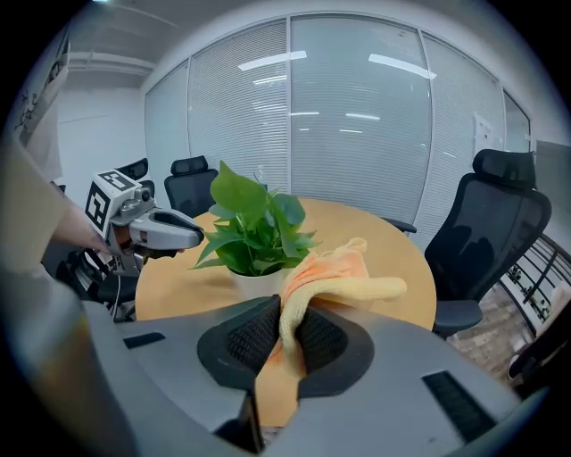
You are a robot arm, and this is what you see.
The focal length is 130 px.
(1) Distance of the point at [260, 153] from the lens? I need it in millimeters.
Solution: 1024 mm.
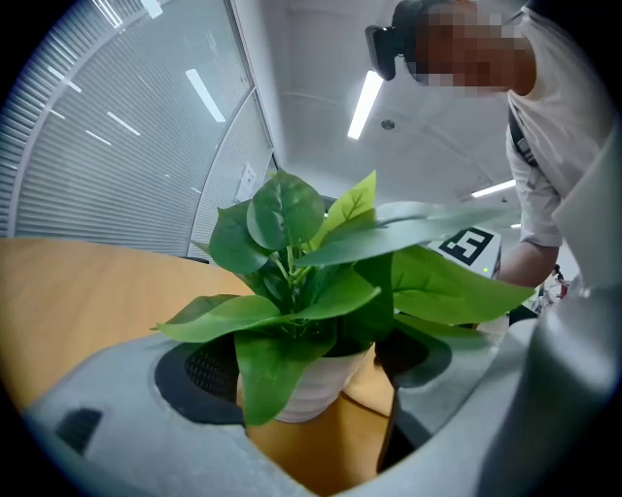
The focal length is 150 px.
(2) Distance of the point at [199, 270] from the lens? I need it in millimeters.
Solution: 431 mm.
